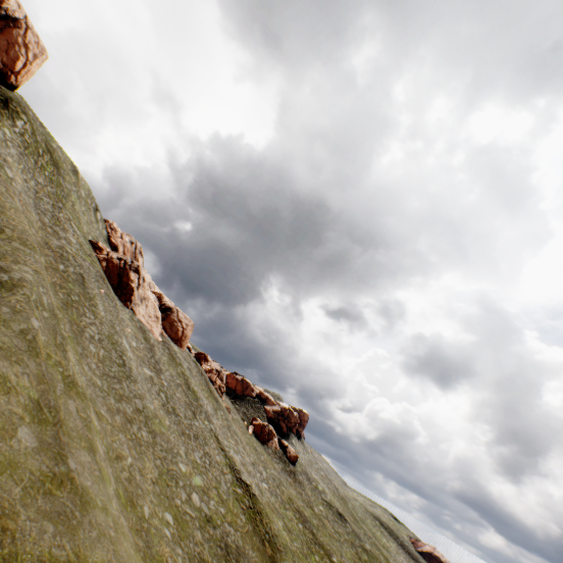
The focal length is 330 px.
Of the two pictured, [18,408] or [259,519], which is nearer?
[18,408]

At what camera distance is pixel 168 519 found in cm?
2551

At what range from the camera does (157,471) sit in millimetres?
28367

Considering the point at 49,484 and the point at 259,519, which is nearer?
the point at 49,484

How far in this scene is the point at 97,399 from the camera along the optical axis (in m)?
25.7

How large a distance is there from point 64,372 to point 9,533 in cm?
950

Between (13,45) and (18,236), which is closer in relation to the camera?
(18,236)

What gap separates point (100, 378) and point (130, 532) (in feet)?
43.0

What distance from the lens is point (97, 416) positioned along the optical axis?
78.3ft

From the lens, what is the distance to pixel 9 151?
38.2m

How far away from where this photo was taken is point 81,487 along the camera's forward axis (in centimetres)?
1495

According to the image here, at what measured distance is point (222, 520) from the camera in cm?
3244

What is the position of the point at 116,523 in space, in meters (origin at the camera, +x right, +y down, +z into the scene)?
(-8.82, 12.93, 17.11)

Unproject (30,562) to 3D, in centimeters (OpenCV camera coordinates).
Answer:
(-840, 936, 1064)

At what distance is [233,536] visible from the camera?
31950 mm

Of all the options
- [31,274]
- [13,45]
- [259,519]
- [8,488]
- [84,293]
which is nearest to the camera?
[8,488]

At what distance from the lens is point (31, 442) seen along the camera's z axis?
1383 centimetres

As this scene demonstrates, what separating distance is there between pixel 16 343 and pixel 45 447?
5.14 metres

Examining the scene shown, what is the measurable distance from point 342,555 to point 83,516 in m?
67.4

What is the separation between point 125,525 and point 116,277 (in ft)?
123

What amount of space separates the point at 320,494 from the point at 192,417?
4406cm

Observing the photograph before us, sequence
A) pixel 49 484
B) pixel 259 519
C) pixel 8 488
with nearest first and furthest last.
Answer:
pixel 8 488 < pixel 49 484 < pixel 259 519

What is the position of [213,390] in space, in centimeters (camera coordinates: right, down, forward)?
(-1270, 2017, 6002)
